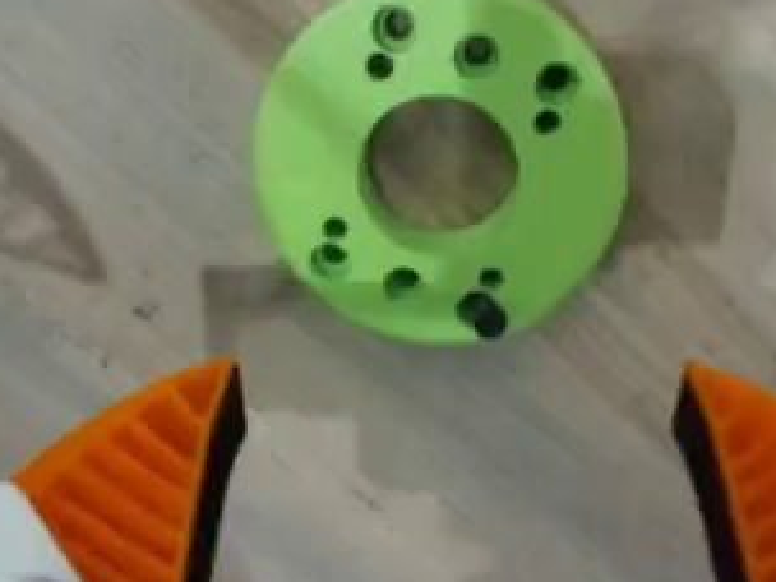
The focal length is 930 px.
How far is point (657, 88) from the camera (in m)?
0.227
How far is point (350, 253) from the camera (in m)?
0.231
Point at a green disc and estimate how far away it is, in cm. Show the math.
Location: (442, 34)
Opposite edges: (256, 159), (626, 159)
Apparent size = 626 - 256 = 370 px
Real size: about 8.7 cm
Distance from the camera = focal length * real size / apparent size = 930 * 8.7 / 370 = 21.9 cm
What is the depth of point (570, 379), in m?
0.262
